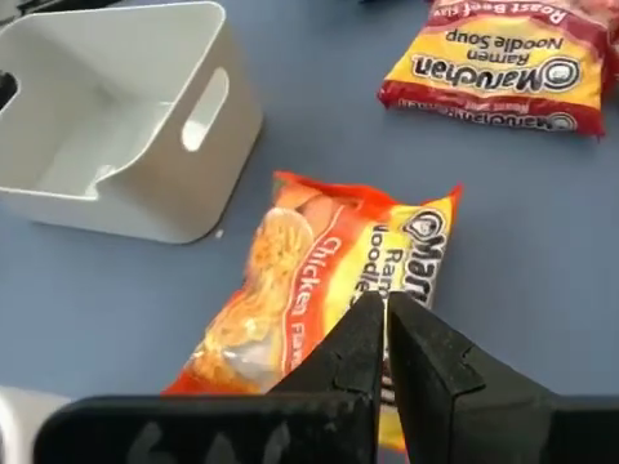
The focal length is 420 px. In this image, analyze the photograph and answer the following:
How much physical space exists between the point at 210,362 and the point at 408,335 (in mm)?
130

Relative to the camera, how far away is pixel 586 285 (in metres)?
0.19

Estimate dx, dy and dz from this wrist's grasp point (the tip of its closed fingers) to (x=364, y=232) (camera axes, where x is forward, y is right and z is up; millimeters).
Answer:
(92, 7, 20)

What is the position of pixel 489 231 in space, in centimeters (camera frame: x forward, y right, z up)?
(21.7, 9.7, 0.0)

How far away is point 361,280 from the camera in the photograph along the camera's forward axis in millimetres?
185

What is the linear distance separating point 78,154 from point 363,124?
237mm

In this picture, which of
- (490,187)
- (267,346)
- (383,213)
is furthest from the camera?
(490,187)

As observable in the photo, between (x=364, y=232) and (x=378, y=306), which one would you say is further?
(x=364, y=232)

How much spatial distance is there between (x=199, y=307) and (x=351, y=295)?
0.352 ft

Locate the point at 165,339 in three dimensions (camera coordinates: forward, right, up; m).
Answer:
(0.245, -0.081, -0.061)

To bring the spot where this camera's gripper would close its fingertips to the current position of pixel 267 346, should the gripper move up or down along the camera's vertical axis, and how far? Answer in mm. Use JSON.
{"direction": "down", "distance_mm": 29}

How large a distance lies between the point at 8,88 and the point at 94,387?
24.2 cm

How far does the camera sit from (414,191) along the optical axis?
245mm

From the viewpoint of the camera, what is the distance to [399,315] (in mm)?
88

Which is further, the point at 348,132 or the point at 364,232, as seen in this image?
the point at 348,132

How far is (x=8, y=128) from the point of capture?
0.33 metres

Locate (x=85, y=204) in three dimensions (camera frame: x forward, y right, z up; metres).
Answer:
(0.247, -0.126, 0.016)

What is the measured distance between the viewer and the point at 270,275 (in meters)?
0.21

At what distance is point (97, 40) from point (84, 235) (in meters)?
0.14

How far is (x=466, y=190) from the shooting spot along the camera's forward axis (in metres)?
0.23

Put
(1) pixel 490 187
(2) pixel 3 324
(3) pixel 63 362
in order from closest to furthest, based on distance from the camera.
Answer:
(1) pixel 490 187
(3) pixel 63 362
(2) pixel 3 324

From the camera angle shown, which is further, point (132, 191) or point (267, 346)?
point (132, 191)

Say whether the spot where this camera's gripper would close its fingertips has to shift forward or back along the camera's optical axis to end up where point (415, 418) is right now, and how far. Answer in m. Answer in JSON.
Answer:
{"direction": "back", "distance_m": 0.033}

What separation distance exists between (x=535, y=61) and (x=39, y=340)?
0.34 metres

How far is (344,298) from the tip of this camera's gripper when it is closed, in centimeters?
7.5

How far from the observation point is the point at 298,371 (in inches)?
2.57

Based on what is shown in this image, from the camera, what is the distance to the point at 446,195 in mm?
237
